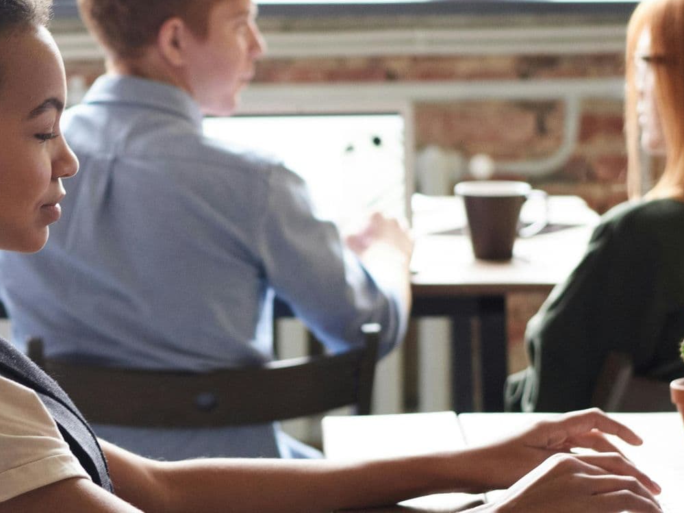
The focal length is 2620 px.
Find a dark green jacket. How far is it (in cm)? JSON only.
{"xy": [643, 298], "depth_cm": 333.6}
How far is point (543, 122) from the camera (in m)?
4.930
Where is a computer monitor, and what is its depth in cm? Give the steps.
Location: (329, 159)
Opposite edges: (64, 183), (406, 179)
Size in the image = sqrt((406 - 64)**2 + (183 - 179)**2) = 342 px
Physical size ~ 52.4 cm
Distance from the camera = focal length * physical size / size in the image = 2620 * 52.4 / 342 = 401.4 cm
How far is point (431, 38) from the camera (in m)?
4.886
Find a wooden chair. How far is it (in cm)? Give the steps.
Location: (220, 389)
Opposite edges: (64, 389), (374, 385)
Size in the image = sqrt((374 - 64)**2 + (389 - 385)**2) = 310 px
Physical size ~ 37.9 cm
Distance from the camera = focal length * physical size / size in the image = 2620 * 37.9 / 310 = 320.3 cm
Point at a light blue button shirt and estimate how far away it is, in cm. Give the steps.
Location: (182, 261)
Opposite edges: (69, 185), (388, 351)
Size in the image = sqrt((388 - 69)**2 + (351 - 185)**2) = 360 px
Physical size ~ 45.5 cm
Distance from the camera = focal length * physical size / size in the image = 2620 * 45.5 / 360 = 331.1 cm
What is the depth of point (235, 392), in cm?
318.2
